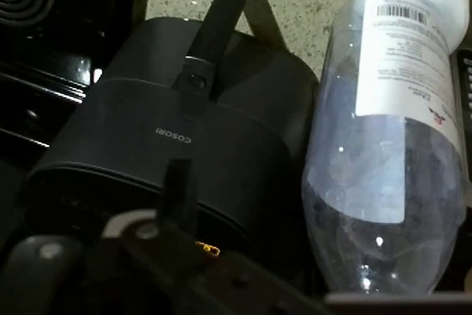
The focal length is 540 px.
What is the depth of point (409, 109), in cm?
26.9
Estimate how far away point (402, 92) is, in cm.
27.8
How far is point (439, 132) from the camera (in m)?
0.27
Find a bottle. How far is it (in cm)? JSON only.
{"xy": [384, 183], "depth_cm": 24.7}
